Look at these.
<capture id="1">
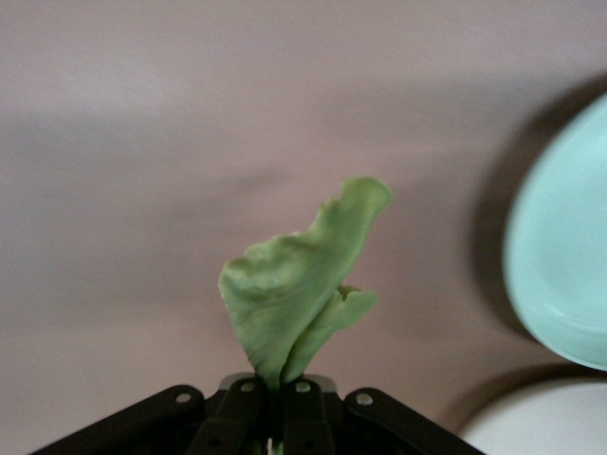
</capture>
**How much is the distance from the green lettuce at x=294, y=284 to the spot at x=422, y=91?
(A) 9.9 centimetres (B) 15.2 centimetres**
(B)

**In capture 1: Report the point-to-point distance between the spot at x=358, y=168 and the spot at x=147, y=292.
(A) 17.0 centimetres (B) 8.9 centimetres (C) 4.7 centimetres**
(A)

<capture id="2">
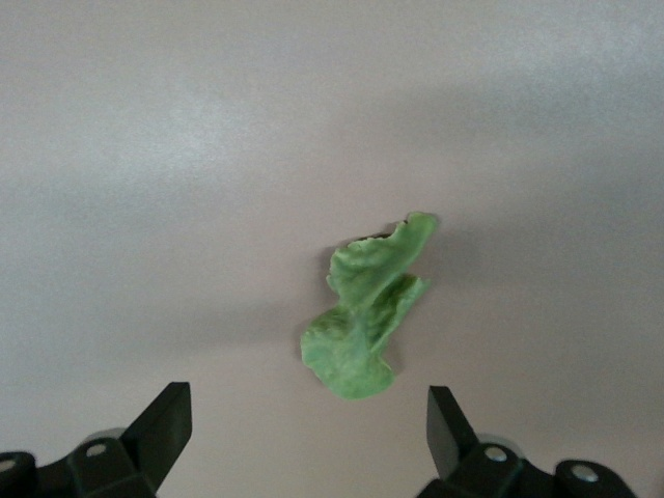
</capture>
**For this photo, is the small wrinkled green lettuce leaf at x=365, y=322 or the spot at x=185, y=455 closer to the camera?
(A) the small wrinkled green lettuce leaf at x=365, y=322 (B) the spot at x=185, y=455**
(A)

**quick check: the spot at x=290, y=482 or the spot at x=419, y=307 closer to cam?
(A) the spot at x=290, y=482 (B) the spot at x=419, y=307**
(B)

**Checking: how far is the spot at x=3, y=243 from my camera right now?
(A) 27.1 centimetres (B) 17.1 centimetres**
(A)

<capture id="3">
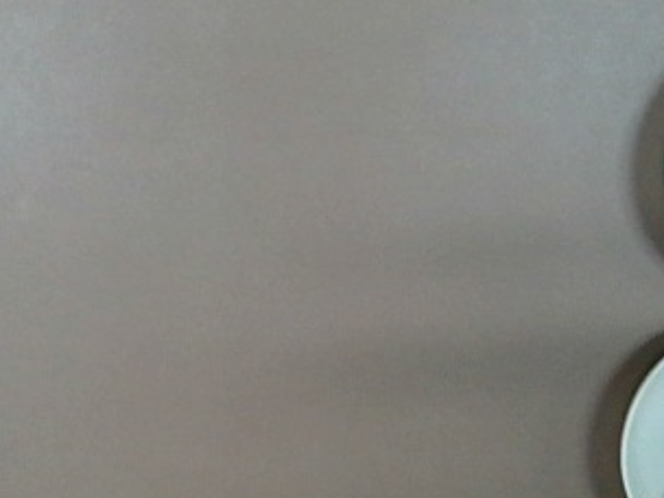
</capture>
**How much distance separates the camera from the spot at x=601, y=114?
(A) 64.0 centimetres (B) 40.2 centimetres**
(A)

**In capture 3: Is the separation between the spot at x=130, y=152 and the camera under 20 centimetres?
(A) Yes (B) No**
(B)

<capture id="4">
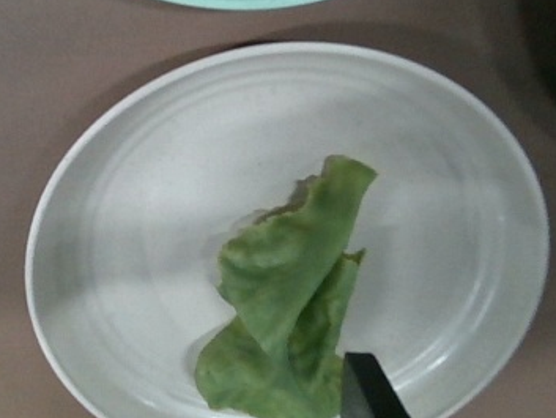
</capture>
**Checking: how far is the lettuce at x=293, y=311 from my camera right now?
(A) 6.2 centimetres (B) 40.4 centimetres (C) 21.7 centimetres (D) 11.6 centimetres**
(C)

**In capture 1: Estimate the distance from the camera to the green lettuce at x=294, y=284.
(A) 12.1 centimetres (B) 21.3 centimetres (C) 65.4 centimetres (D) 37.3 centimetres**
(A)

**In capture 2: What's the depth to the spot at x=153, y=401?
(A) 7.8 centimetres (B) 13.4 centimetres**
(B)

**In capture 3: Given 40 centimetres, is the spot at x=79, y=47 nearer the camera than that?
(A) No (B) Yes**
(A)

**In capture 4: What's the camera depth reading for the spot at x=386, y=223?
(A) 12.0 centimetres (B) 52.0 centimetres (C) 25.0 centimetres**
(C)

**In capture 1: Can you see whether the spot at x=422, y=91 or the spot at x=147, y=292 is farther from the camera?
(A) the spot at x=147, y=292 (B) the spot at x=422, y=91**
(A)

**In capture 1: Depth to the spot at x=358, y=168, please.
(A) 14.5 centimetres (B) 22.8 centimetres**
(B)

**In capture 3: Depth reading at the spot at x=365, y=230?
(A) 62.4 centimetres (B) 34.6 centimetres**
(A)

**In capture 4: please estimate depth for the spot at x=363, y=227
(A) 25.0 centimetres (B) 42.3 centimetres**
(A)

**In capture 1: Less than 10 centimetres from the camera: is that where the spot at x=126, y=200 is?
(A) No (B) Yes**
(A)

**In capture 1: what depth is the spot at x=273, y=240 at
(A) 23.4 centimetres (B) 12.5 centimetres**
(B)

